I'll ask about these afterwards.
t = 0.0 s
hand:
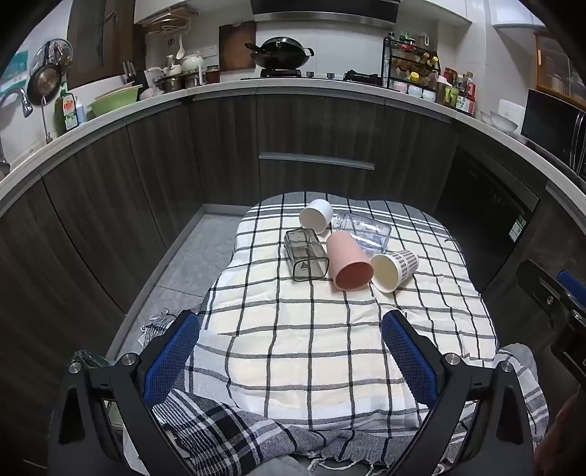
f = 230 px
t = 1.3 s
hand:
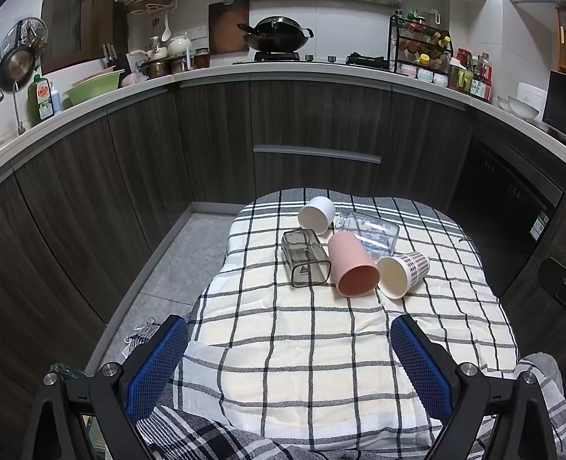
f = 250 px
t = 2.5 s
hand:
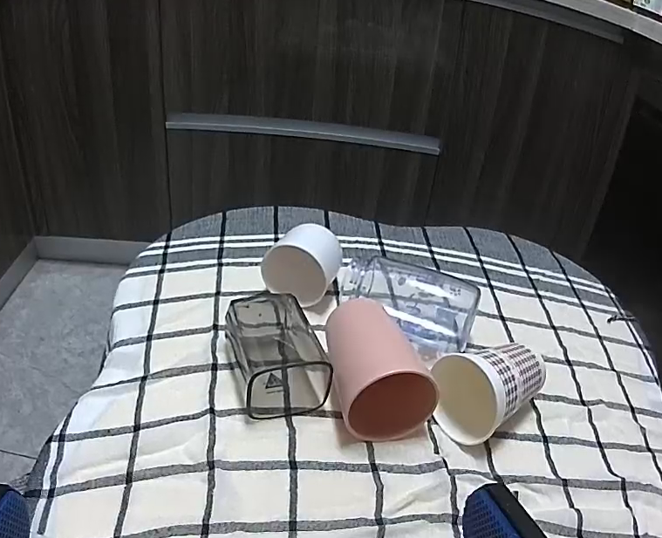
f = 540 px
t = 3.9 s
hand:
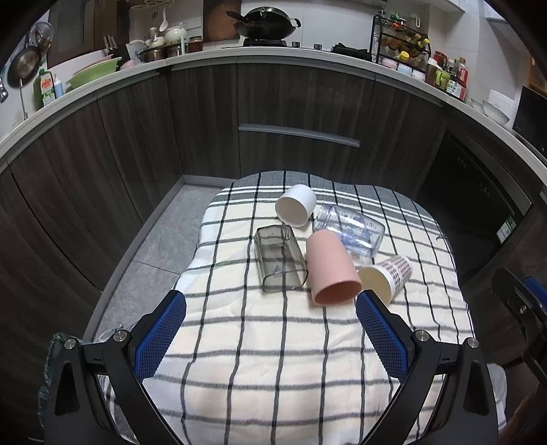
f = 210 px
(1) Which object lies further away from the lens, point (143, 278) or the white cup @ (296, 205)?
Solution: point (143, 278)
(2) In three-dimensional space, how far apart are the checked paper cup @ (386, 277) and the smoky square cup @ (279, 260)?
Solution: 17.2 centimetres
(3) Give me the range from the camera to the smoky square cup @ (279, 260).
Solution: 34.3 centimetres
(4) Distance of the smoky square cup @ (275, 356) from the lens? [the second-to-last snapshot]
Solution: 44.7 centimetres
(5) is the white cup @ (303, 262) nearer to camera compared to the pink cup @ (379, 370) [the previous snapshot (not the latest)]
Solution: nope
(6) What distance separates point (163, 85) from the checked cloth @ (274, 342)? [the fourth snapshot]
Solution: 113.2 centimetres
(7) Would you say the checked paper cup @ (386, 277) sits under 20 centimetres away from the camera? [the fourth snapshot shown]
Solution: nope
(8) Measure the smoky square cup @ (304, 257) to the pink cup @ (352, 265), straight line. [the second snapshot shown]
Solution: 10.8 centimetres
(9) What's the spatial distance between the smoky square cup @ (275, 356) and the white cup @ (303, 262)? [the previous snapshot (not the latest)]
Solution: 9.8 centimetres
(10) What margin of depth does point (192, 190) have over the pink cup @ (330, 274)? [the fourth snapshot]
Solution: 97.0 centimetres
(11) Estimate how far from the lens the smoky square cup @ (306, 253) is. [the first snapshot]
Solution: 45.7 centimetres
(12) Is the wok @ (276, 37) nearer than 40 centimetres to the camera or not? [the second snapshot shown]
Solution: nope
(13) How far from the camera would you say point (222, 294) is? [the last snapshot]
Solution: 30.6 centimetres
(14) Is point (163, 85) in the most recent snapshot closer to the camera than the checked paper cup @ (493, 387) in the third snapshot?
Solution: nope
